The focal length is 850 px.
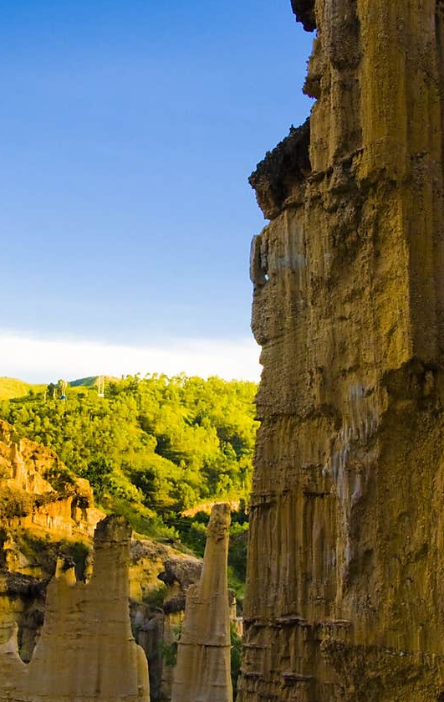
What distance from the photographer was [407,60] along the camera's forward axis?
8.01m

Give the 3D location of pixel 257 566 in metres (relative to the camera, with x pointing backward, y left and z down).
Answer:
(-13.04, -0.53, 3.23)

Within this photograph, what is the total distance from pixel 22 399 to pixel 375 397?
69.6 meters

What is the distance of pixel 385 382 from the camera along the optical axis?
7326 mm

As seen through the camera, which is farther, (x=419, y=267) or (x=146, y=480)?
(x=146, y=480)

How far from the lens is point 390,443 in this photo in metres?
7.39

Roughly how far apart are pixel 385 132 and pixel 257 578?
25.0 feet

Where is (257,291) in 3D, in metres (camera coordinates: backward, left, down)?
(-14.94, -0.62, -1.05)

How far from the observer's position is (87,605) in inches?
869

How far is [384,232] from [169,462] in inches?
2161

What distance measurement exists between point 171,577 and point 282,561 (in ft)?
74.1

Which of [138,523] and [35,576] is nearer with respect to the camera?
[35,576]

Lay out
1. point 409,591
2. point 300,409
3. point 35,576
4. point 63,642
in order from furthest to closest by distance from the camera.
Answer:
point 35,576, point 63,642, point 300,409, point 409,591

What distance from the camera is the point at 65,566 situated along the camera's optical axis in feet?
75.1

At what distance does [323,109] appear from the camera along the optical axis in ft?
28.3

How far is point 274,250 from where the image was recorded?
14.6 m

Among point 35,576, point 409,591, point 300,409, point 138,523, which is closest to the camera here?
point 409,591

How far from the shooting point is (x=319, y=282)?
8.21 metres

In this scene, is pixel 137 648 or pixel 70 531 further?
pixel 70 531

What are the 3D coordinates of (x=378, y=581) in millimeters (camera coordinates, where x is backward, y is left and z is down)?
(-7116, -1272, 1877)

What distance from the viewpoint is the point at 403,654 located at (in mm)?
6902

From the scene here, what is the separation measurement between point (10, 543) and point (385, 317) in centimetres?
3005

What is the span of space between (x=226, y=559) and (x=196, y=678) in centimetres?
298
